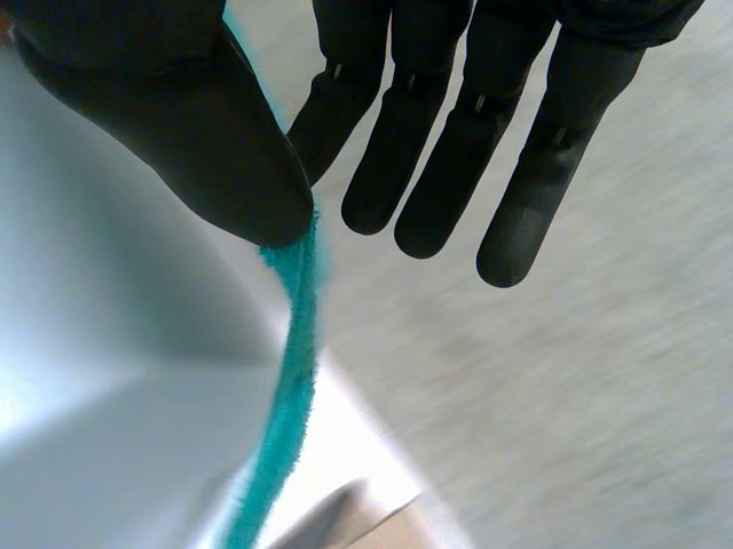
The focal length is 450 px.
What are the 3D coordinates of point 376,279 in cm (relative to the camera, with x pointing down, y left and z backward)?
(1.1, -1.8, -57.6)

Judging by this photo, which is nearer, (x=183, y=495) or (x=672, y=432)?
(x=183, y=495)

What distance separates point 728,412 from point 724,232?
20.9 centimetres

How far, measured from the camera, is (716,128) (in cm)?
50.5

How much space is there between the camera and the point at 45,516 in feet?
0.937

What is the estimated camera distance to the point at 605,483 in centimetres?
55.2

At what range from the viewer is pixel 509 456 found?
566mm

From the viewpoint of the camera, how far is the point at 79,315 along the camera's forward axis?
399mm

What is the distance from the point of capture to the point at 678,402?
1.733 ft

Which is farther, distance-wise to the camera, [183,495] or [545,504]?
[545,504]

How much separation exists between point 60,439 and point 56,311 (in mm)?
116

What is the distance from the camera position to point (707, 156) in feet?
1.667

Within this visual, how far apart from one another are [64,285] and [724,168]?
0.700 metres

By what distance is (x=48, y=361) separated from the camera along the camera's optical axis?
1.138ft

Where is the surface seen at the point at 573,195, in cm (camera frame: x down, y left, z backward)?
(-9.0, -25.0, -53.4)

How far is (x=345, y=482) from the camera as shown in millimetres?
572

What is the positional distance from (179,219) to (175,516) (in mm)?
384

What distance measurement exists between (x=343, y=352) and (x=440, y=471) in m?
0.198

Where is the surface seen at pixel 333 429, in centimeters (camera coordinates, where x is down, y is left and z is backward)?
(21.0, 3.8, -59.5)

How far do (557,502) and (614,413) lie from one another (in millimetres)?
135

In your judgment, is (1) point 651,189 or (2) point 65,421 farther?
(1) point 651,189
